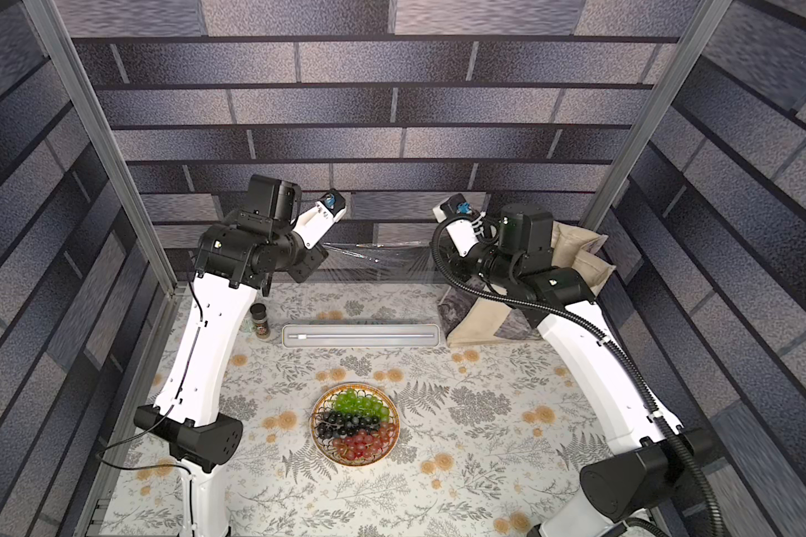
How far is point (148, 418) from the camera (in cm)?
48.0
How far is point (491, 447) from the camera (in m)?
0.91
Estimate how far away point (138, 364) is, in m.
1.11
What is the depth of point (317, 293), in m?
1.22
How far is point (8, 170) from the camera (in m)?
0.66
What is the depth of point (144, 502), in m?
0.83
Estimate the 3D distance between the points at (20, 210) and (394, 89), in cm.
74.8
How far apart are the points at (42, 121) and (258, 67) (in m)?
0.42
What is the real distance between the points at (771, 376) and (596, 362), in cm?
40.3
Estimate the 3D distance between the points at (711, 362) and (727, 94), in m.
0.48
